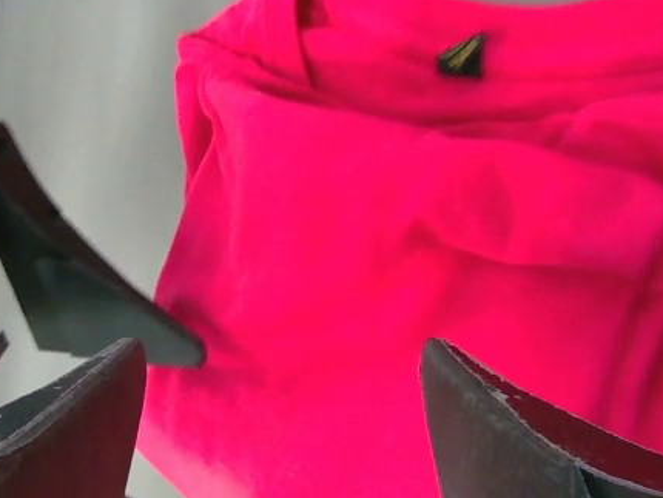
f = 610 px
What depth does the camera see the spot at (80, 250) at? 0.227 m or so.
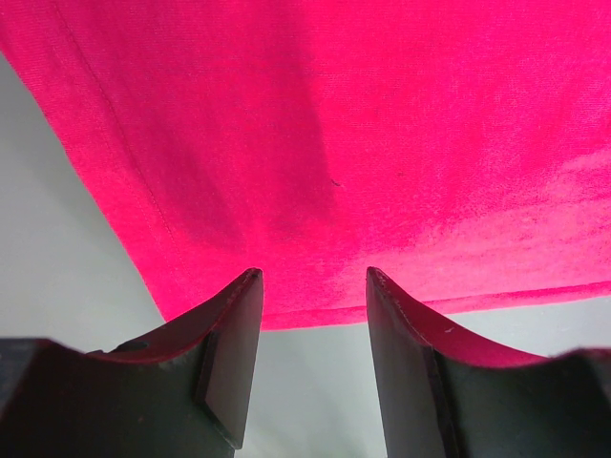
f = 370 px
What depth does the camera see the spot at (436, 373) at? 0.062 m or so.
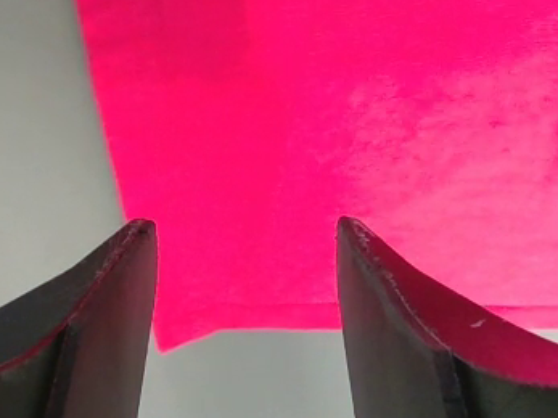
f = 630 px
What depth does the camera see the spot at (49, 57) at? 0.180 m or so.
